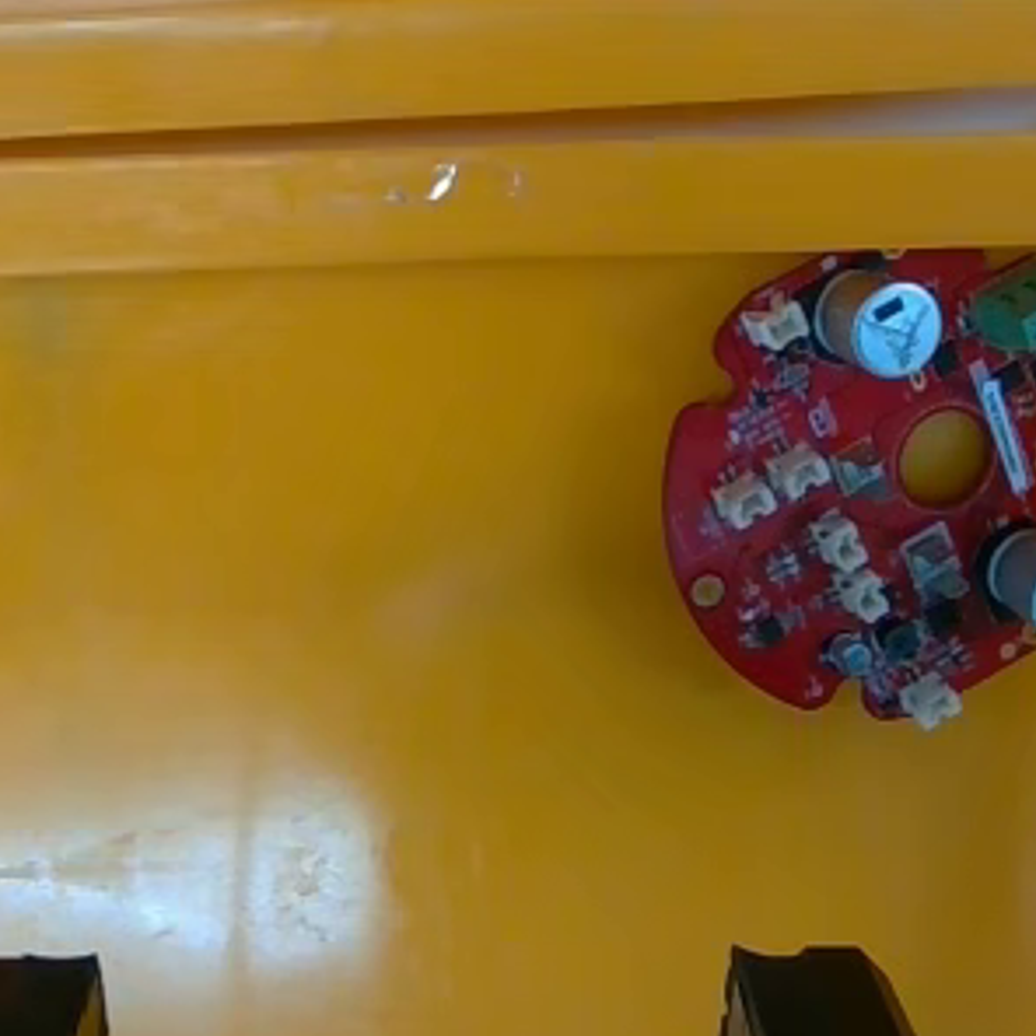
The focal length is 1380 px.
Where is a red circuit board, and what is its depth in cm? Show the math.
Pixel: (764, 603)
Edges: (769, 690), (1006, 260)
Size in pixels = sqrt((1006 - 769)^2 + (690 - 260)^2) = 491 px
True size ≈ 8.8 cm
Depth = focal length * true size / size in pixels = 1380 * 8.8 / 491 = 24.7 cm
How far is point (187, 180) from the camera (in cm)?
17.3
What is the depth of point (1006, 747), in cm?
27.7
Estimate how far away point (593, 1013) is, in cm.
29.1
